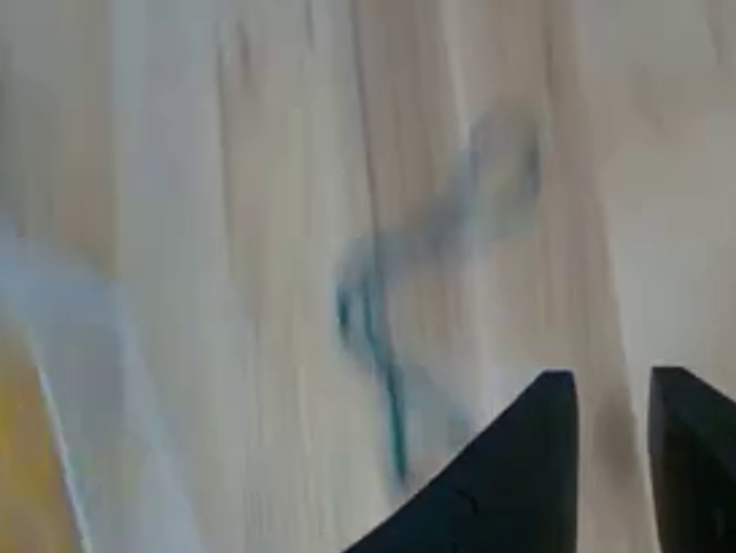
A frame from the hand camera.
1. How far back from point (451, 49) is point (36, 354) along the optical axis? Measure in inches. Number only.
1.8
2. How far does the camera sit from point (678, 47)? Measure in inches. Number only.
10.4
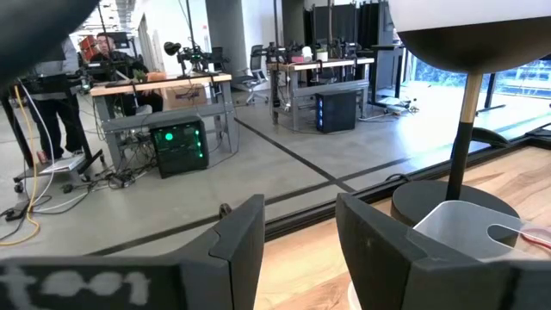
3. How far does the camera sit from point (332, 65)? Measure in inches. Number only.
131.1
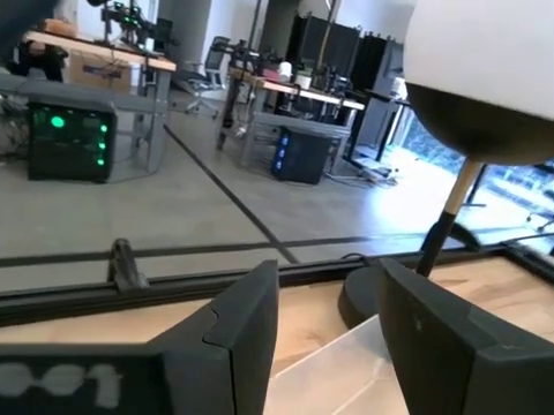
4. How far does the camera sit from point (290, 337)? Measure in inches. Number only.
14.1
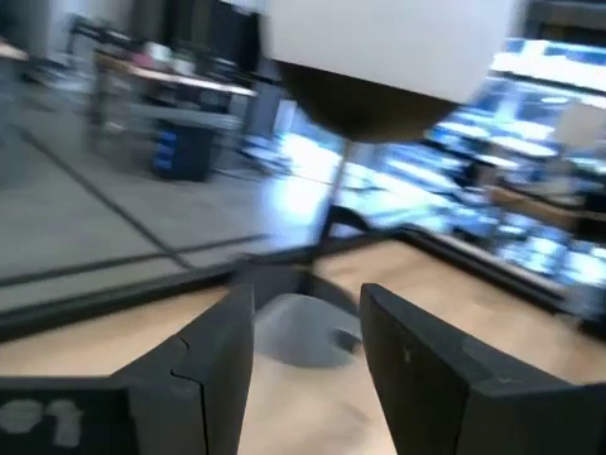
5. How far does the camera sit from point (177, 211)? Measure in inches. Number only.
115.2
